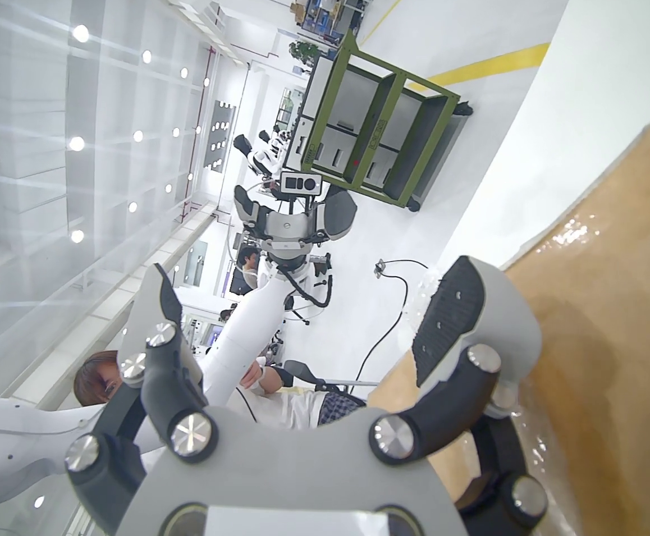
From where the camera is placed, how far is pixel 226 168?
5.96 meters

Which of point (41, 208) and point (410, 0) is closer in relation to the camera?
point (410, 0)

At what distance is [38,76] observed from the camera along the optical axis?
2798 mm

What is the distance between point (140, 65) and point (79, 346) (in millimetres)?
4897

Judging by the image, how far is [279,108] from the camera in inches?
220.48

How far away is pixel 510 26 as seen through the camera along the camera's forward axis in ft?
4.15

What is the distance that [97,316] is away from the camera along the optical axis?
14.183 ft

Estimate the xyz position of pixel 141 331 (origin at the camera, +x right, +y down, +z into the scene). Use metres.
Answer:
(-0.059, 0.021, 0.082)

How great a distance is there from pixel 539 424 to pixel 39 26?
214.61 inches

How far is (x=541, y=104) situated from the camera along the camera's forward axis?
11.86 inches

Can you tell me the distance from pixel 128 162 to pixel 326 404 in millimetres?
5762

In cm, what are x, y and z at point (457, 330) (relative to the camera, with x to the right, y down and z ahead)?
(3.7, 1.8, 7.8)

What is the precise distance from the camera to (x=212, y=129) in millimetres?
5772

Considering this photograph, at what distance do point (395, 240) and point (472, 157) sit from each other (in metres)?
0.71

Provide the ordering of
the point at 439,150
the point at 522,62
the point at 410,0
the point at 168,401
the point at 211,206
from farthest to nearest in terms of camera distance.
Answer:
the point at 211,206 → the point at 410,0 → the point at 439,150 → the point at 522,62 → the point at 168,401

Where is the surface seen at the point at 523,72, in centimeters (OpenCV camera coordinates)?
(91.4, -89.1, 115.4)

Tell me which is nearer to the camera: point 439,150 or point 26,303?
point 439,150

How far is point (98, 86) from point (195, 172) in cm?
257.9

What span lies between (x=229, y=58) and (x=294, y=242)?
23.231ft

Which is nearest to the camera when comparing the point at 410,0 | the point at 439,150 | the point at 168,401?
the point at 168,401

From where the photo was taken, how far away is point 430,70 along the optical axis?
6.518ft

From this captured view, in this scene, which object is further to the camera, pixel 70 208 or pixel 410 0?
pixel 70 208

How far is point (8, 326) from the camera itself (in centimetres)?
332.4
